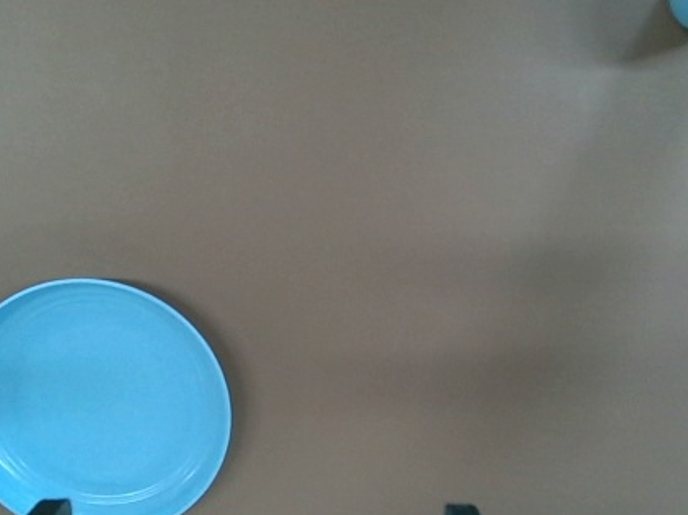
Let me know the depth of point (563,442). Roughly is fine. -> 19in
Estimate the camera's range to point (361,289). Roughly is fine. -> 18in
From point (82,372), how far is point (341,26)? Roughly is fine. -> 12in
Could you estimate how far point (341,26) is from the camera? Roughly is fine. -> 17in
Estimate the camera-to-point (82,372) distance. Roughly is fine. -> 18in
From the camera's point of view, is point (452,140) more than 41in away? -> No
